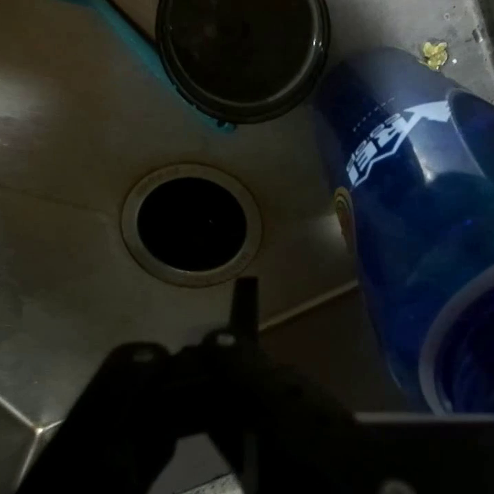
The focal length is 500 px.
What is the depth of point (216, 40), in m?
0.334
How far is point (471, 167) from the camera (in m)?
0.162
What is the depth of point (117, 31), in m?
0.340
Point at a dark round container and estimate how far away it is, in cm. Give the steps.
Pixel: (241, 46)
Edge pixels: (162, 61), (324, 61)
Apparent size = 324 - 162 = 162 px
Real size ~ 10.8 cm
Depth = focal length * real size / apparent size = 500 * 10.8 / 162 = 33.3 cm
